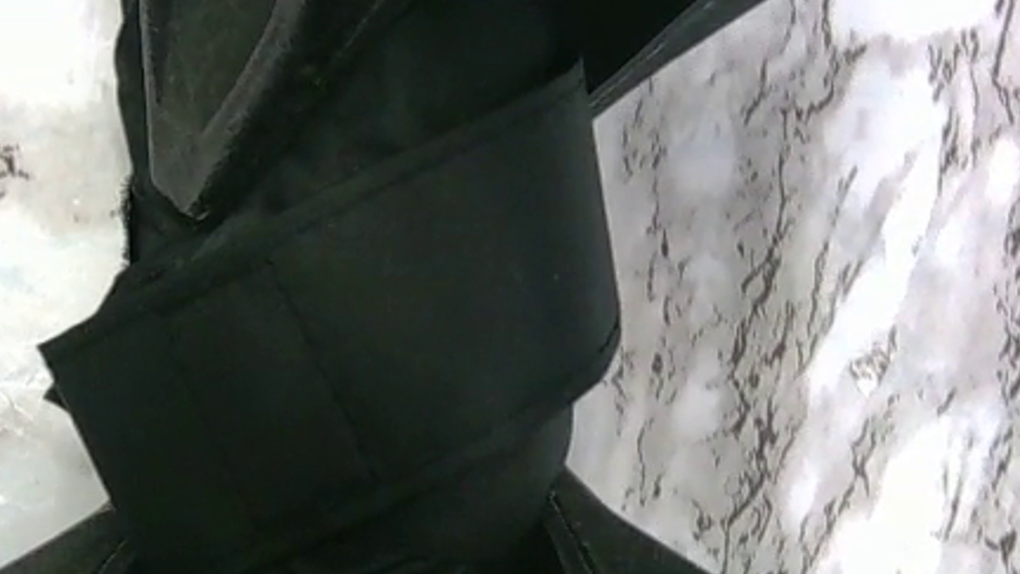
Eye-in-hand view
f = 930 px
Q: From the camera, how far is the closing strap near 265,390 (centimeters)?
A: 9.2 cm
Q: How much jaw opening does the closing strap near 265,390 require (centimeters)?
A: 3.1 cm
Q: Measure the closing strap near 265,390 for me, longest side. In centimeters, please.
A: 6.3 cm
